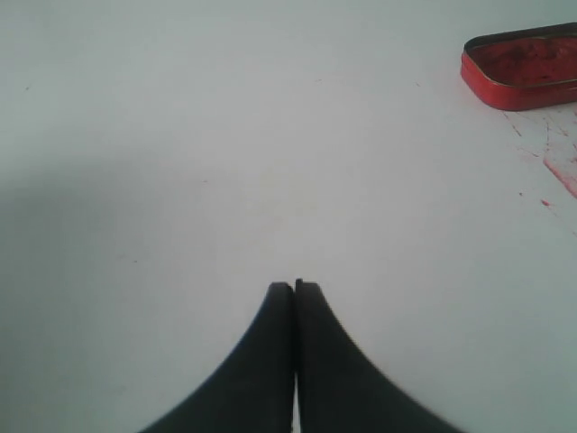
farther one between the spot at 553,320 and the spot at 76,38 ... the spot at 76,38
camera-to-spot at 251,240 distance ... 11.1 inches
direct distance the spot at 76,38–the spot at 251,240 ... 14.4 inches
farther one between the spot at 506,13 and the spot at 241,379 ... the spot at 506,13
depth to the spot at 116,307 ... 10.0 inches
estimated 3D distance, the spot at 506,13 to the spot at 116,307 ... 18.7 inches
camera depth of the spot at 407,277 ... 10.1 inches
